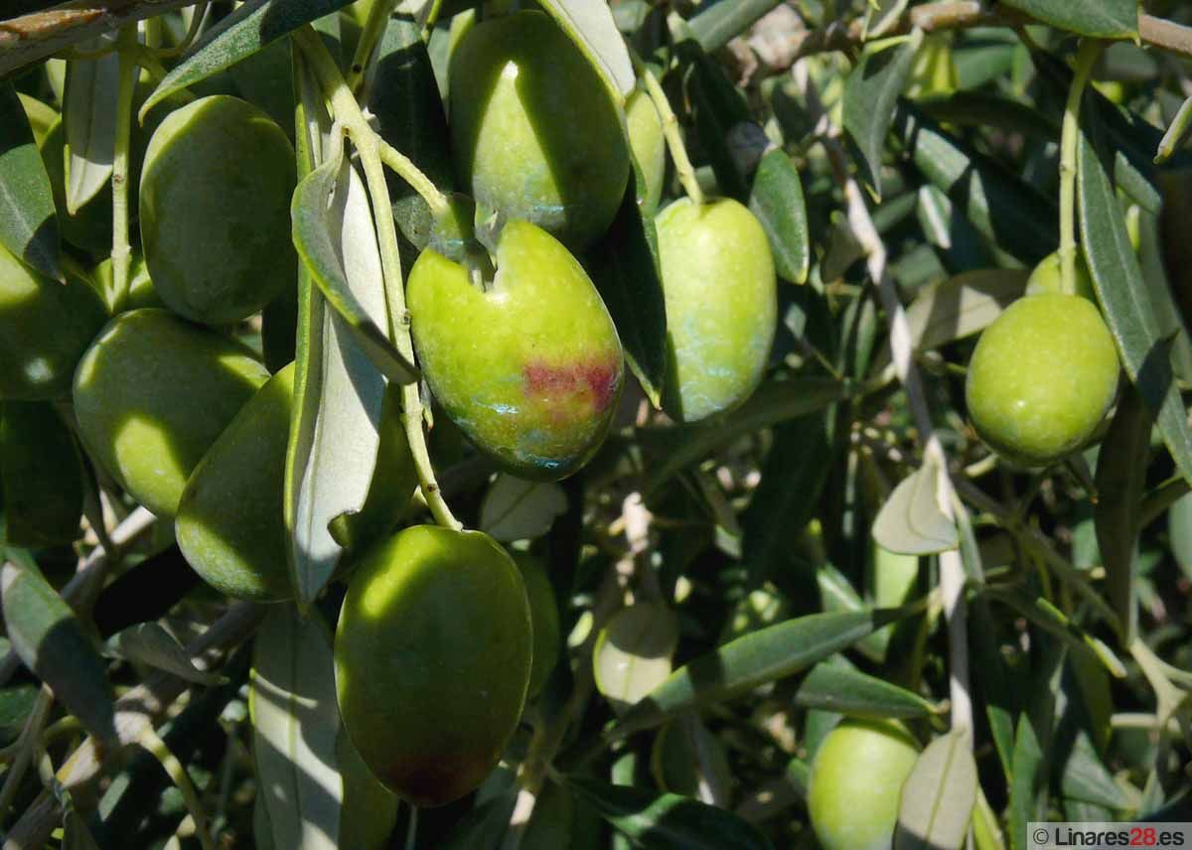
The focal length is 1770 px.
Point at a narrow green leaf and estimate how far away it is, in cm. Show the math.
Location: (755, 661)
Endpoints: (614, 729), (905, 610)
Size in the image = sqrt((905 - 614)**2 + (729 - 610)**2) = 314 px
Physical size ~ 4.3 cm
Depth = focal length * physical size / size in the image = 1770 * 4.3 / 314 = 24.2 cm
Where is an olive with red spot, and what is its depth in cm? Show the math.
Location: (520, 352)
Endpoints: (431, 249), (577, 469)
Size in the image = sqrt((577 - 431)**2 + (469 - 249)**2) = 264 px
Physical size ~ 2.4 cm
Depth = focal length * physical size / size in the image = 1770 * 2.4 / 264 = 16.1 cm
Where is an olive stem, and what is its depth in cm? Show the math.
Location: (386, 255)
Endpoints: (308, 27), (447, 527)
Size in the image = sqrt((447 - 308)**2 + (527 - 27)**2) = 519 px
Physical size ~ 4.9 cm
Depth = focal length * physical size / size in the image = 1770 * 4.9 / 519 = 16.7 cm
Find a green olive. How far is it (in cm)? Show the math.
Location: (433, 659)
Endpoints: (423, 804), (442, 528)
Size in the image = sqrt((442 - 423)**2 + (804 - 528)**2) = 277 px
Physical size ~ 2.6 cm
Depth = focal length * physical size / size in the image = 1770 * 2.6 / 277 = 16.6 cm
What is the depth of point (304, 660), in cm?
21.6
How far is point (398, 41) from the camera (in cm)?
19.6
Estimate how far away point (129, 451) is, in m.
0.190
